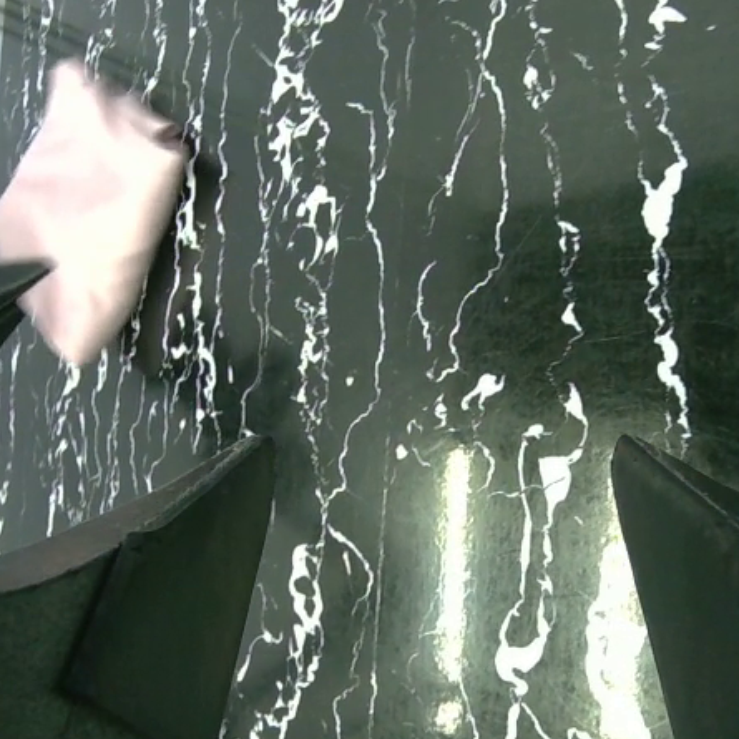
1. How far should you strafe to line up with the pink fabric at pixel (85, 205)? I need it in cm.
left: 24.5 centimetres
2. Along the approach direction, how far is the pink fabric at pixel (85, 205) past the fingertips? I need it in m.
0.289 metres
